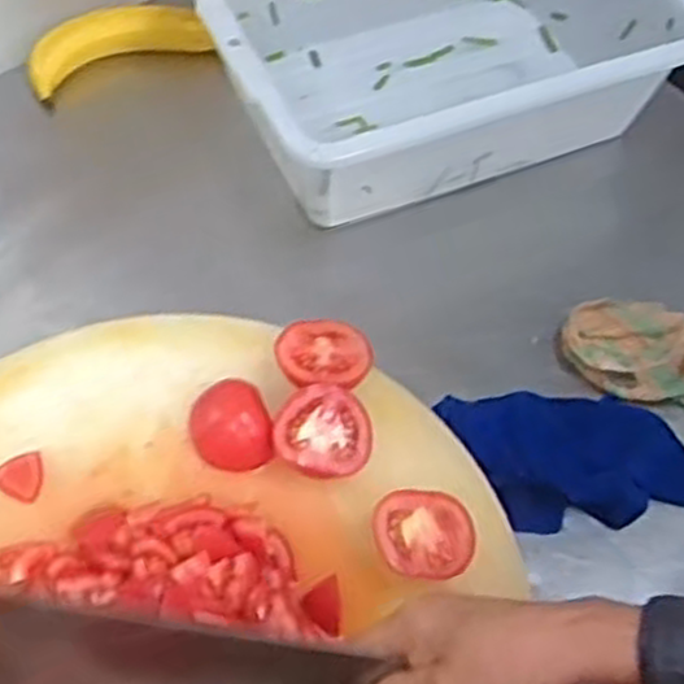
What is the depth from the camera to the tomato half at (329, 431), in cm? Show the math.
Edge pixels: (273, 431), (372, 431)
Real span across the line of sight: about 6.8 cm
Span in pixels = 372 - 273 = 99 px
Focal length: about 990 px
Distance = focal length * real span / span in pixels = 990 * 6.8 / 99 = 68.0 cm
